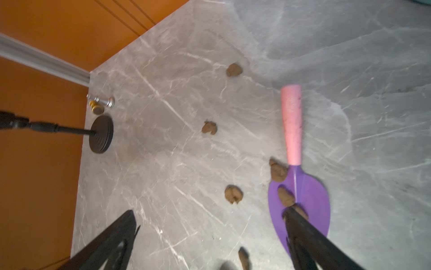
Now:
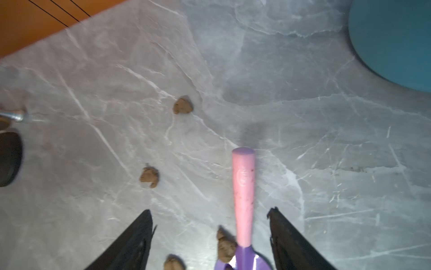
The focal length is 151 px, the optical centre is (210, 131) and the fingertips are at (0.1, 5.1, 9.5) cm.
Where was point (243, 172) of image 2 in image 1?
[291, 99]
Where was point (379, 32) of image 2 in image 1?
out of view
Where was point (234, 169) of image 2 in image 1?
[283, 100]
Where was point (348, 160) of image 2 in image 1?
[395, 84]
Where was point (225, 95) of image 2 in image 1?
[269, 55]
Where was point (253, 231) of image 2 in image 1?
[303, 155]
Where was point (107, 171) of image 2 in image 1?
[175, 130]
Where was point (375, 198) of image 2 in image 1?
[427, 112]
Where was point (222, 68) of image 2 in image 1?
[266, 34]
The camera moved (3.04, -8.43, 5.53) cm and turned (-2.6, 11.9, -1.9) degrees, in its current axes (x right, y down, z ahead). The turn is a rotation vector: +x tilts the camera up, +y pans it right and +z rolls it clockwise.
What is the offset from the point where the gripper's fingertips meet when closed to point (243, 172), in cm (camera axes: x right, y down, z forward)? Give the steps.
In image 1: (291, 99)
Lens distortion: small, but non-square pixels can throw off triangulation
Depth by eye ≈ 16.0 cm
Right of the camera ≈ 3.4 cm
Down from the camera ≈ 4.0 cm
From the fingertips = (right, down, depth) - fingertips = (3.4, 4.0, 16.0) - (0.1, 5.1, 9.5) = (3.3, -1.1, 6.5) cm
Between the fingers? no
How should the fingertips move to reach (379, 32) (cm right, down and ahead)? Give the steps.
In image 1: out of view, so can't triangulate
Depth by eye ≈ 13.7 cm
Right of the camera ≈ 15.4 cm
Down from the camera ≈ -8.3 cm
From the fingertips = (right, down, depth) - fingertips = (15.4, -8.3, 13.7) - (0.1, 5.1, 9.5) = (15.3, -13.4, 4.2) cm
Between the fingers? no
